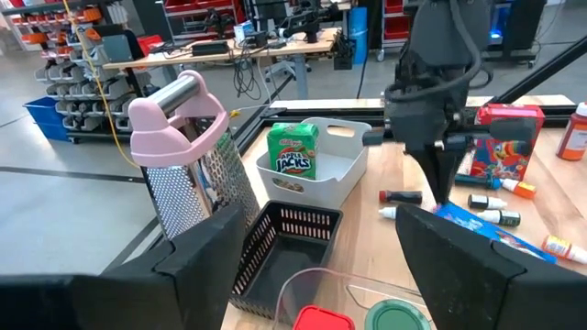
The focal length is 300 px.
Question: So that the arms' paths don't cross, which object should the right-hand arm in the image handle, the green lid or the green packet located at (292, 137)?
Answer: The green lid

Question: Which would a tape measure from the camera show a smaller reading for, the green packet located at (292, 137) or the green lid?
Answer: The green lid

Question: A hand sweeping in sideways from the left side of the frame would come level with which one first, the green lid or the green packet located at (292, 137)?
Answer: The green packet

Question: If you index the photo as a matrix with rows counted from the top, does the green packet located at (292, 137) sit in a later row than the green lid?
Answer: No

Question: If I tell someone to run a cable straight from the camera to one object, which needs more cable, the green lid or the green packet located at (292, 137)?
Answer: The green packet

